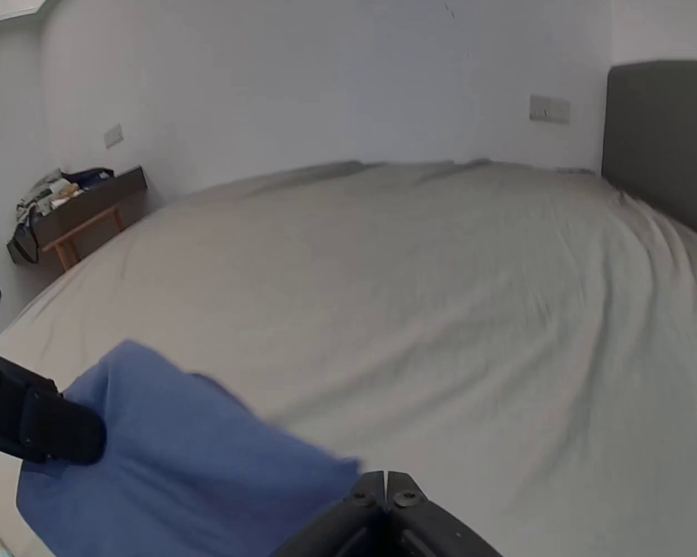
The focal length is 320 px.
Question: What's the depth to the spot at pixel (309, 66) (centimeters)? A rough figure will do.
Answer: 116 centimetres.

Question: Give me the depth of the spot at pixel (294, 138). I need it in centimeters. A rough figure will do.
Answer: 133 centimetres.

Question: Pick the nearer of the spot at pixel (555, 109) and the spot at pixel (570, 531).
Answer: The spot at pixel (570, 531).

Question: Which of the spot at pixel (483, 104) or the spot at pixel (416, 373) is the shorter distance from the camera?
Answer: The spot at pixel (416, 373).

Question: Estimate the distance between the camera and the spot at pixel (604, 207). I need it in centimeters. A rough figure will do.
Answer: 64 centimetres.

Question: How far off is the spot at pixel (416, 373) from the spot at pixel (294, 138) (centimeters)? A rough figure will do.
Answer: 131 centimetres.

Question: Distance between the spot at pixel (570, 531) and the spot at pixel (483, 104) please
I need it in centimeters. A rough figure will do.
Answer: 135 centimetres.

